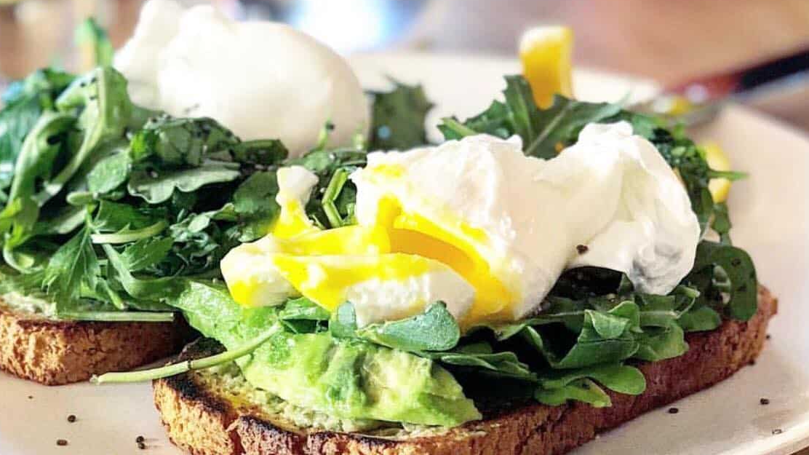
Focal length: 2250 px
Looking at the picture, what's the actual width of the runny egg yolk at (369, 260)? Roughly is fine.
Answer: 27 mm
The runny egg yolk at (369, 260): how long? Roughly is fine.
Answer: 52 mm
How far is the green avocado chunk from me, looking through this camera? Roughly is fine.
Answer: 414 mm
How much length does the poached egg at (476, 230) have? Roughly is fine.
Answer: 87 mm
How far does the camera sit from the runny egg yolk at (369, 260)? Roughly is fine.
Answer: 407 mm
